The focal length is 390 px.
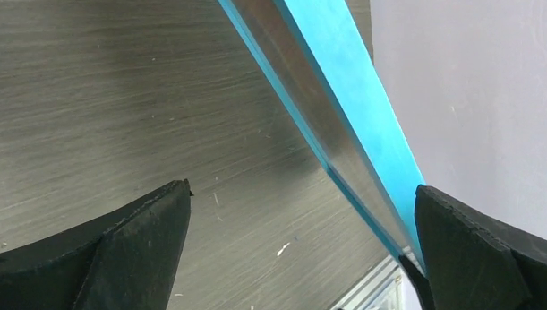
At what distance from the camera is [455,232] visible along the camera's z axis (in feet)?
0.344

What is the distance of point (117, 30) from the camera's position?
14.76 inches

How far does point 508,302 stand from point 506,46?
60.1cm

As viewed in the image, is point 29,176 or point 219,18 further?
point 219,18

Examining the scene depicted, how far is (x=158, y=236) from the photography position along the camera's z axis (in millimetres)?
123

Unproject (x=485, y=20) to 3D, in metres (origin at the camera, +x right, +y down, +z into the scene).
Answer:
(0.329, -0.209, 0.564)

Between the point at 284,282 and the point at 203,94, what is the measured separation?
0.301 m

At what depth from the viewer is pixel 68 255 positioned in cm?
8.2

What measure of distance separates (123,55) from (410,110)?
50.0 cm

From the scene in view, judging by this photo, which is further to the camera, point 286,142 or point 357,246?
point 357,246

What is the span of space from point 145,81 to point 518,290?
384 mm

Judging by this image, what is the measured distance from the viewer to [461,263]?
102 mm

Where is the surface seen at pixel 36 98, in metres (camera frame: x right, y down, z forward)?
(-0.196, -0.048, 0.336)

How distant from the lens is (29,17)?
12.85 inches

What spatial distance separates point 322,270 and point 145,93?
40.7 cm

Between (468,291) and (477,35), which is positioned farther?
(477,35)

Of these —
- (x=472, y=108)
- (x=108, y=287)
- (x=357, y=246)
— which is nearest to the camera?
(x=108, y=287)

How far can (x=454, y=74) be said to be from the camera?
61.9 centimetres

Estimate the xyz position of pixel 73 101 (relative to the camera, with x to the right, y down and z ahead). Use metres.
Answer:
(-0.176, -0.048, 0.356)

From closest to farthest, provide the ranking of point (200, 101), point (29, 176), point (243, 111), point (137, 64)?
point (29, 176) → point (137, 64) → point (200, 101) → point (243, 111)

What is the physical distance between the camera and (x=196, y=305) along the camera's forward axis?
47.0 centimetres

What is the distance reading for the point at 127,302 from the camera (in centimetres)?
10.3

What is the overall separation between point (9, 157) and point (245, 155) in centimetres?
24.7
